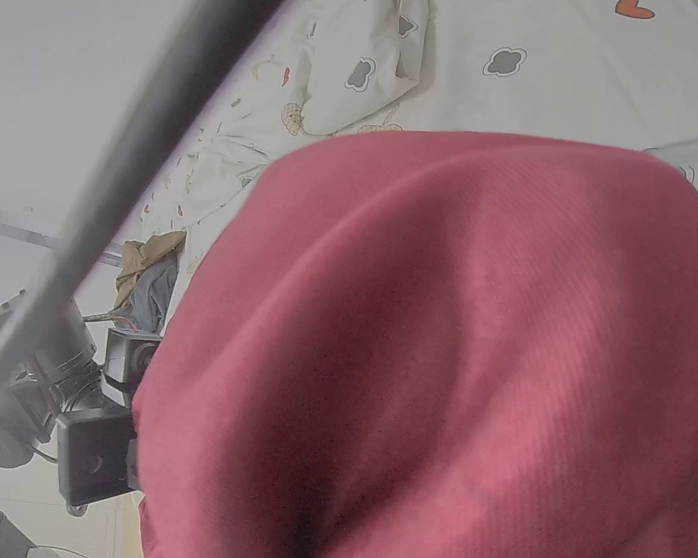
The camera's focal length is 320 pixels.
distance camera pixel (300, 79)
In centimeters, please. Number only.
50.2

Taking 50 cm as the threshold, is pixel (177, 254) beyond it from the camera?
yes

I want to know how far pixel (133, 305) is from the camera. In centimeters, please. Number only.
88.5

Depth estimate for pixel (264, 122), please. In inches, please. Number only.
21.4

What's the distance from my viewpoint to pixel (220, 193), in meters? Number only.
0.775

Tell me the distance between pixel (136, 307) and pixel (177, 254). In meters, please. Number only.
0.230

